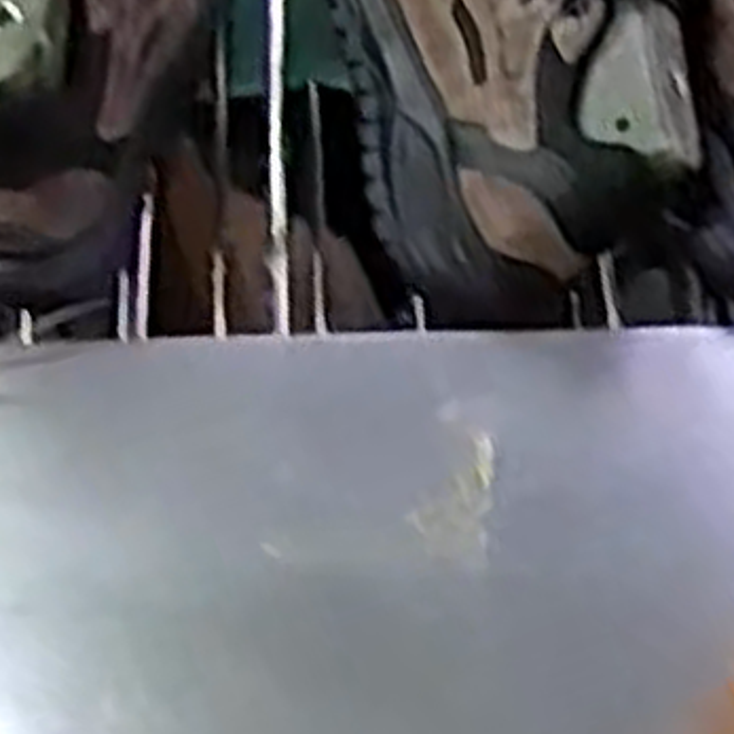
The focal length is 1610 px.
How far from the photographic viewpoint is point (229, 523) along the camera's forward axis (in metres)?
0.681

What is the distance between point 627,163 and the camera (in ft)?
2.472

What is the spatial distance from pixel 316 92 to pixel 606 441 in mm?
714

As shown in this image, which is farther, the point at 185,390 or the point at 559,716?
the point at 185,390

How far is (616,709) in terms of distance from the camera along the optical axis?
649mm

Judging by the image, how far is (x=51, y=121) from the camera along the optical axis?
0.724m

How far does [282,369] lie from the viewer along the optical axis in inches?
28.68

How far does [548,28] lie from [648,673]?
0.313 metres

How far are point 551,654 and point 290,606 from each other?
0.108 metres

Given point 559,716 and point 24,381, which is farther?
point 24,381

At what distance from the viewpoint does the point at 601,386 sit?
0.753 m

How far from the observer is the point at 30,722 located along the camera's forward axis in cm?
64.1

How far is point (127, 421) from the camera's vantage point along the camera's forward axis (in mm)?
714

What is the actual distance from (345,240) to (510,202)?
0.756 metres

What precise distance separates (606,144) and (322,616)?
0.260 metres

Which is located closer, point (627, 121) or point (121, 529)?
point (121, 529)

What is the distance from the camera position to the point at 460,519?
0.697 metres

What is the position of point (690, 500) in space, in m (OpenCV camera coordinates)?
(0.141, 0.059, 0.721)

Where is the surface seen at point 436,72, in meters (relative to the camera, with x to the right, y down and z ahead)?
(0.034, -0.148, 0.821)

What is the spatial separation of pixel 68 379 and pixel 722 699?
1.035 feet

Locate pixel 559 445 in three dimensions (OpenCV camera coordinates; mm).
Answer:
(85, 35, 731)
